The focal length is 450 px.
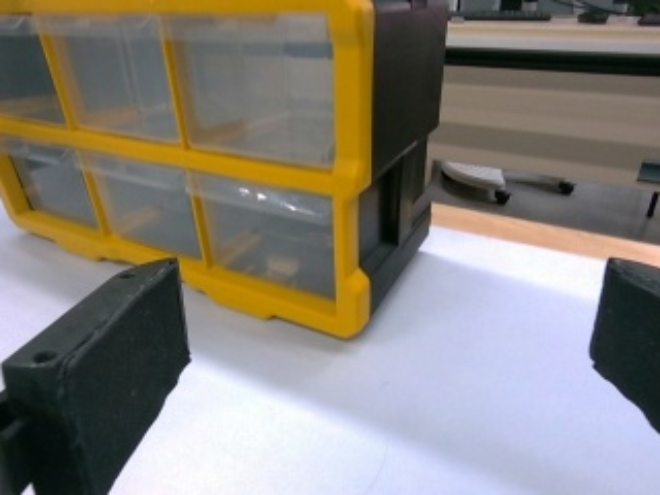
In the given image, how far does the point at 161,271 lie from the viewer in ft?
0.285

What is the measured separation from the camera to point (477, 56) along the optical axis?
3.403ft

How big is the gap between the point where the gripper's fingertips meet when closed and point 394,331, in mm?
210

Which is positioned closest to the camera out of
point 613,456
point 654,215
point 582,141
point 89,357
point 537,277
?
point 89,357

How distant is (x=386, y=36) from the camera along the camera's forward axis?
23.2 cm

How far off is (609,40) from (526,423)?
1.129 m

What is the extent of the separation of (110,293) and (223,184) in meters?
0.220

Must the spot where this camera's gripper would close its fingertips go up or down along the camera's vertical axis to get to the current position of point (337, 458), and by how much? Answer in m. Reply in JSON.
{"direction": "down", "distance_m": 0.100}

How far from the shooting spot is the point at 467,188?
2092mm

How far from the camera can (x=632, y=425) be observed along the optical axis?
0.237 metres

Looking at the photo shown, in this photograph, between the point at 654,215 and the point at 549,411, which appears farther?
the point at 654,215

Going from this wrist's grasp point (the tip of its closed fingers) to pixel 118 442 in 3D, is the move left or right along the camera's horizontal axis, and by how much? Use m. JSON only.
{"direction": "left", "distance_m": 0.047}

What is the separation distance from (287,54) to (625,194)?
225.2cm

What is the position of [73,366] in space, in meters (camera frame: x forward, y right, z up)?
(0.062, -0.035, -0.016)

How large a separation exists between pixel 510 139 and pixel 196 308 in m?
1.295

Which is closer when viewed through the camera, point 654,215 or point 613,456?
point 613,456

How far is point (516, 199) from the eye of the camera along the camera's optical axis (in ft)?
6.563

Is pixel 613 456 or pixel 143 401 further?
pixel 613 456

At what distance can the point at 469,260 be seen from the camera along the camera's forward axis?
0.393m

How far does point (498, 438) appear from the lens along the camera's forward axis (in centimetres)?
23.4

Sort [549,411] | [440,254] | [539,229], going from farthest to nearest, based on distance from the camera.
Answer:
[539,229]
[440,254]
[549,411]

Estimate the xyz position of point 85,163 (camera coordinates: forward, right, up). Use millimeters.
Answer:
(355, -191, 65)

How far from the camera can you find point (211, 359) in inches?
11.67

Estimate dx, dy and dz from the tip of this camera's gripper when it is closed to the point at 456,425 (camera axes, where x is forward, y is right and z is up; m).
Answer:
(0.131, 0.057, -0.090)

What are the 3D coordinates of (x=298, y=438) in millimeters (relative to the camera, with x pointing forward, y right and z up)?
(241, -17, -103)

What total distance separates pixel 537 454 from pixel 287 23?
25.3 centimetres

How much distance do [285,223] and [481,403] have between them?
0.532 feet
